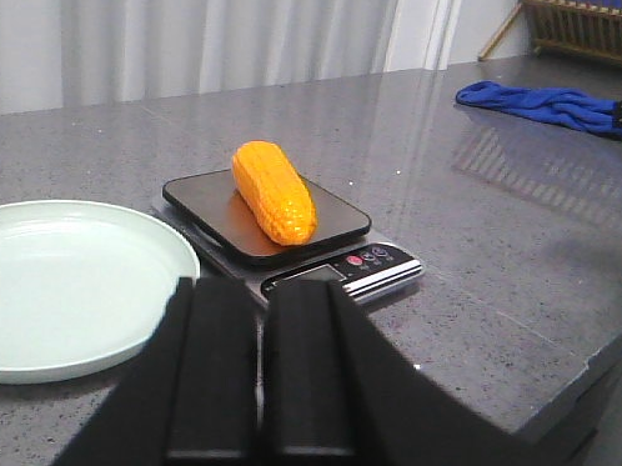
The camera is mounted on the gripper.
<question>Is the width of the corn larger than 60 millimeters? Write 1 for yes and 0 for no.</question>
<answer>0</answer>
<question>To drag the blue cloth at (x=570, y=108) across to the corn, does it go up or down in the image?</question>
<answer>down</answer>
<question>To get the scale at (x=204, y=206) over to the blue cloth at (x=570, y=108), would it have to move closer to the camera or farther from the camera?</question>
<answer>farther</answer>
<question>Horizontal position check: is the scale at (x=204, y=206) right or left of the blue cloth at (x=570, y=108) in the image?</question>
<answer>left</answer>
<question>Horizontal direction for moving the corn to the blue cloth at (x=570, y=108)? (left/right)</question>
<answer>right</answer>
